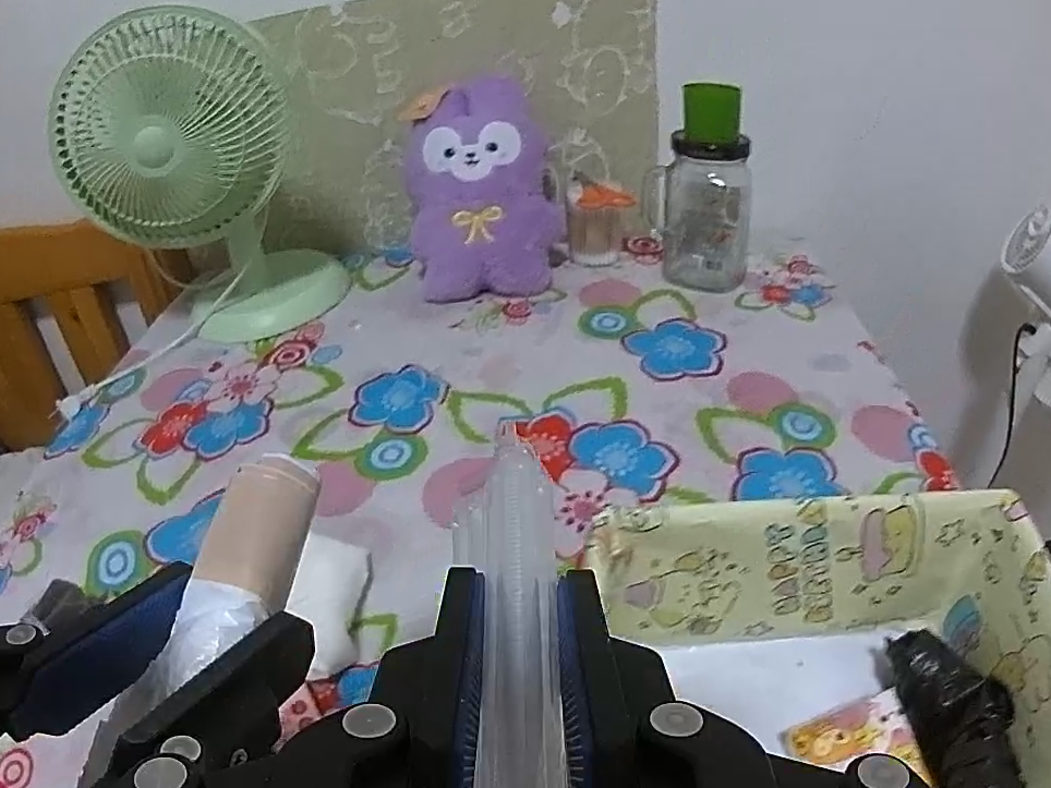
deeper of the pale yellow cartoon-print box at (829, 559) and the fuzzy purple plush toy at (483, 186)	fuzzy purple plush toy
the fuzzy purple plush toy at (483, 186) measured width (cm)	12.3
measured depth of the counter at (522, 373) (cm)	51.3
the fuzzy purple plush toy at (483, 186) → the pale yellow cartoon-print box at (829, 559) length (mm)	444
